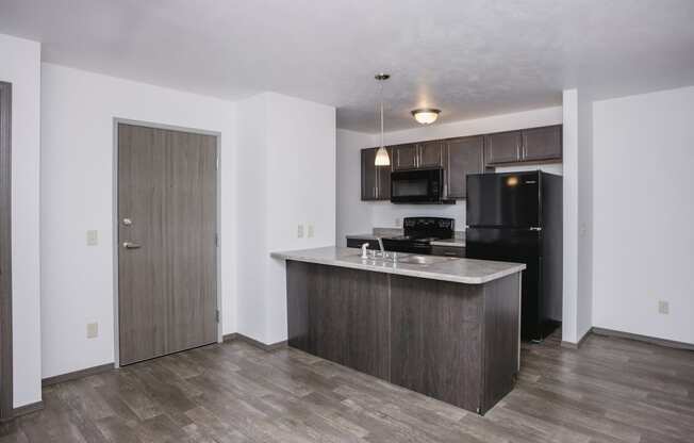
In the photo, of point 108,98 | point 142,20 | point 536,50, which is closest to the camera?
point 142,20

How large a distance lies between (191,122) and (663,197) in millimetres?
4416

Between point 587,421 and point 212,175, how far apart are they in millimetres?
3528

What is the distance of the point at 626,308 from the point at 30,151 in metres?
5.12

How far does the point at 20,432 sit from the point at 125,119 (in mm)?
2300

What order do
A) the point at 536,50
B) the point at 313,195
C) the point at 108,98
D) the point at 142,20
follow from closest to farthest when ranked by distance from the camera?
the point at 142,20 < the point at 536,50 < the point at 108,98 < the point at 313,195

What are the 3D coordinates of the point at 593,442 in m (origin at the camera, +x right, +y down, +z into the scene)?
(1.33, 1.19, 2.27)

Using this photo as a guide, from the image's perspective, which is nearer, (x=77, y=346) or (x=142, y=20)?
(x=142, y=20)

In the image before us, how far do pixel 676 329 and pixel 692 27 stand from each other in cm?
274

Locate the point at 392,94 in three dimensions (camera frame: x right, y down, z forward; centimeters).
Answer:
(42, -117, 388)

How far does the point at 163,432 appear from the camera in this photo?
241 centimetres

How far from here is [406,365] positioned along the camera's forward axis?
2.96 m

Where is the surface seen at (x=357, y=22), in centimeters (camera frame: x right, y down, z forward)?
(6, -113, 239)

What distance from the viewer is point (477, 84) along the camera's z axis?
3588 mm

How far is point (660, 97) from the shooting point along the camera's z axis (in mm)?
3844

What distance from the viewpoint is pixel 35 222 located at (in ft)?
8.89

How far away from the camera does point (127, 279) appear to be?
348 cm

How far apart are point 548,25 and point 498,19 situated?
0.32m

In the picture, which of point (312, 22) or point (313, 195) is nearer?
point (312, 22)

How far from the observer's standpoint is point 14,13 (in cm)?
229

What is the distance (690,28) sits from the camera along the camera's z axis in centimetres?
246

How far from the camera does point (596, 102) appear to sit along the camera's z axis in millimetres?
4219
